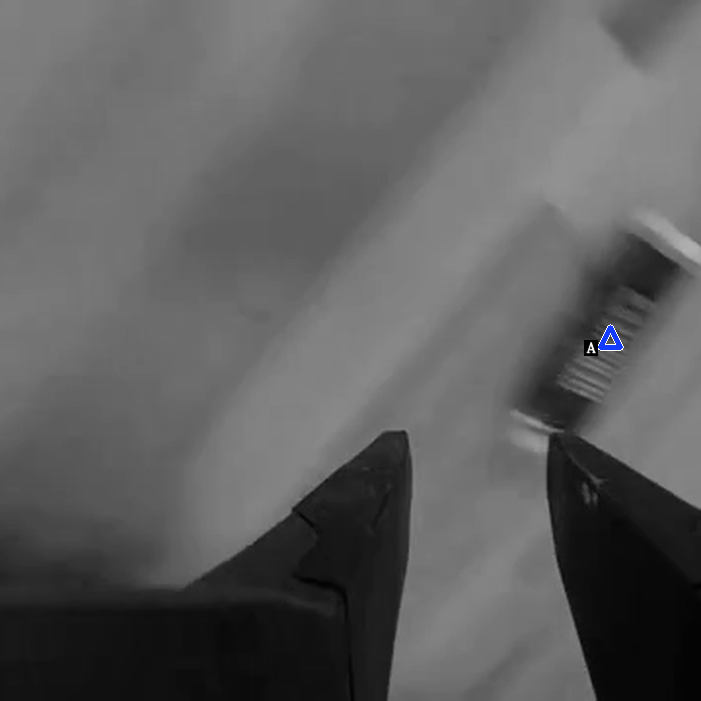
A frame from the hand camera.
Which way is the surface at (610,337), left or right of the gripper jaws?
right
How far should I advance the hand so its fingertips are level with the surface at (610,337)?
94mm
